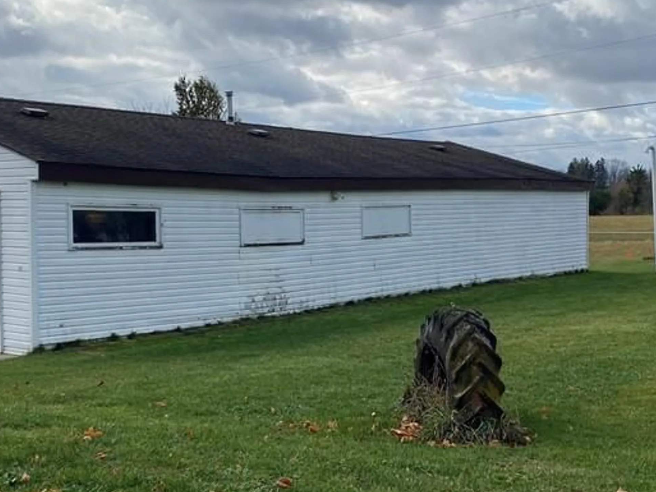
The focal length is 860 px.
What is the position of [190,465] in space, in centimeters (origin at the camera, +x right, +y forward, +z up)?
(-80, 499, -127)

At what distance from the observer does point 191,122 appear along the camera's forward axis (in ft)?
66.2

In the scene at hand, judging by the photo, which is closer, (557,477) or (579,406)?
(557,477)

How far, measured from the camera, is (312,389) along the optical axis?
323 inches

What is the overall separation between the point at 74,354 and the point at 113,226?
2346 millimetres

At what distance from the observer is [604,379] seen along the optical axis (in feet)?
27.9

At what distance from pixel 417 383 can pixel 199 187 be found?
329 inches

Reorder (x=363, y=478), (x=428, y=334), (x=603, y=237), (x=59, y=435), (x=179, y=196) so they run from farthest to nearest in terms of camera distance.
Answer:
(x=603, y=237), (x=179, y=196), (x=428, y=334), (x=59, y=435), (x=363, y=478)

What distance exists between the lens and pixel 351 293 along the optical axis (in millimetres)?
17607

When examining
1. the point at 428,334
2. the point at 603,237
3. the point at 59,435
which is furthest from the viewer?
the point at 603,237

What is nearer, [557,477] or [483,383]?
[557,477]

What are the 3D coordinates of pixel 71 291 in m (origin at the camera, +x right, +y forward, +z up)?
(-3.80, 12.81, -0.68)

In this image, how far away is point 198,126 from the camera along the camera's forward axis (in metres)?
19.9

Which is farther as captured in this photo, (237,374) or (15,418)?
(237,374)

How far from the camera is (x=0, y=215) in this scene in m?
12.7

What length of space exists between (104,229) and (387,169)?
818cm

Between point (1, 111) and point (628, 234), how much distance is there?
113 feet

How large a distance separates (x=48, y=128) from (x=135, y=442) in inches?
417

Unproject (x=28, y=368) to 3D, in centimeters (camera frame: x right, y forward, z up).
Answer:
(-370, 1066, -151)

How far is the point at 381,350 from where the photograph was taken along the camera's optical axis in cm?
1107

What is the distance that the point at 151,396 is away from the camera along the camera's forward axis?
7.98 m

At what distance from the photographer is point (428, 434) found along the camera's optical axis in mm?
6225

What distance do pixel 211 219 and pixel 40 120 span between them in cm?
375
